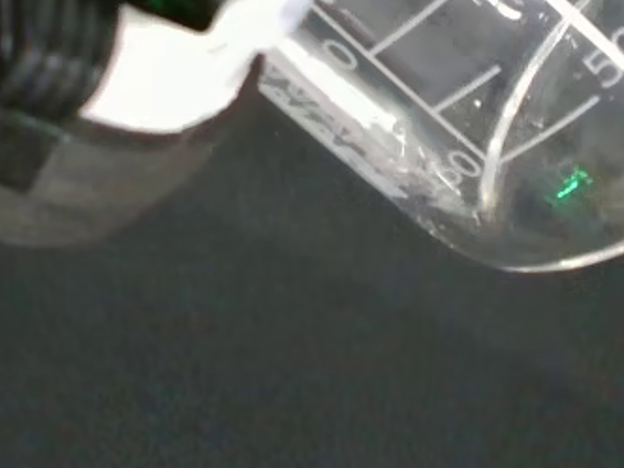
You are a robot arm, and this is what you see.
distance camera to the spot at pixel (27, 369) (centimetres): 25.1
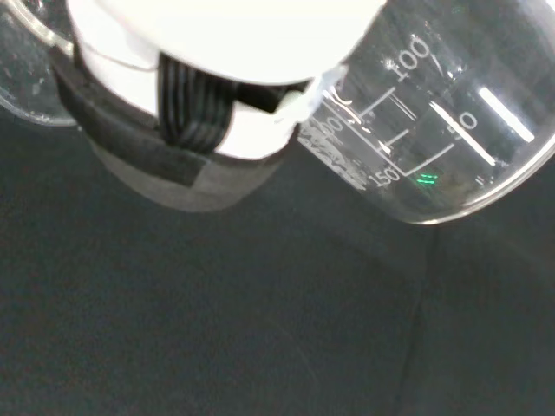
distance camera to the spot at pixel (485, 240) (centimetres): 40.0
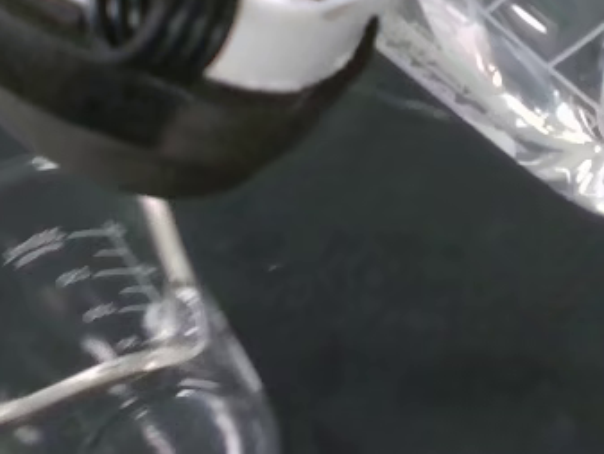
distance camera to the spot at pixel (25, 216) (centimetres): 26.2
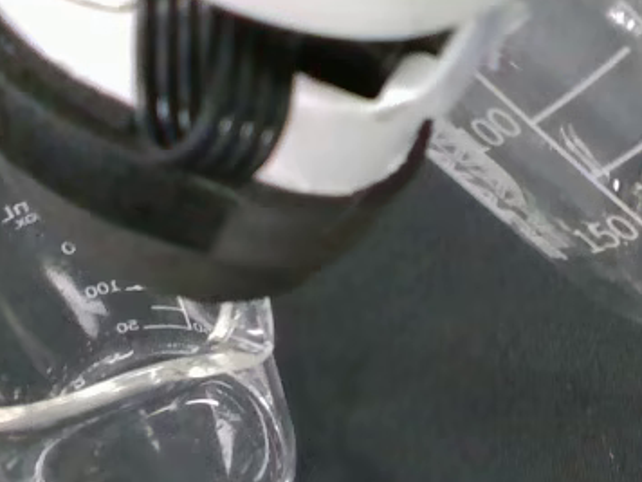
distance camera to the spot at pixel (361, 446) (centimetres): 26.8
